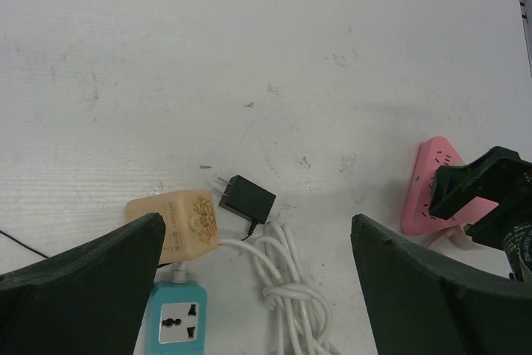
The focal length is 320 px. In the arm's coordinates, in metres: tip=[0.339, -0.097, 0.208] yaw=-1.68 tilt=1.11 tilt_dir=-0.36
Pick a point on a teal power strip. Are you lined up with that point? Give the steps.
Teal power strip: pixel (177, 306)
Going straight down, the gripper lands at: (193, 225)
Offset right in the image ≈ 0.000 m
Offset up in the image ≈ -0.070 m
Image right, in the arm's axes = (cos(yaw), sin(yaw)) = (cos(-1.68), sin(-1.68)) = (-0.109, -0.994)
Image up, in the arm's axes = (-sin(yaw), cos(yaw)) = (0.994, -0.109)
Move = offset right × image right + offset up × image up = 0.000 × (-0.109, -0.994) + (-0.070) × (0.994, -0.109) = (-0.070, 0.008) m
New position = tip + move = (0.339, -0.097) + (-0.070, 0.008) = (0.269, -0.089) m
Distance to move = √((-0.070)² + 0.008²) = 0.070 m
Lined up (within 0.02 m)? 0.070 ≥ 0.02, so no
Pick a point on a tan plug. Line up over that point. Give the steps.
Tan plug: pixel (184, 206)
Going straight down, the gripper lands at: (193, 225)
Offset right in the image ≈ -0.008 m
Offset up in the image ≈ 0.014 m
Image right, in the arm's axes = (cos(yaw), sin(yaw)) = (cos(-1.68), sin(-1.68)) = (-0.109, -0.994)
Image up, in the arm's axes = (-sin(yaw), cos(yaw)) = (0.994, -0.109)
Move = offset right × image right + offset up × image up = -0.008 × (-0.109, -0.994) + 0.014 × (0.994, -0.109) = (0.015, 0.006) m
New position = tip + move = (0.339, -0.097) + (0.015, 0.006) = (0.354, -0.091) m
Distance to move = √(0.015² + 0.006²) = 0.016 m
Lined up to begin with (within 0.02 m)? 0.016 < 0.02, so yes
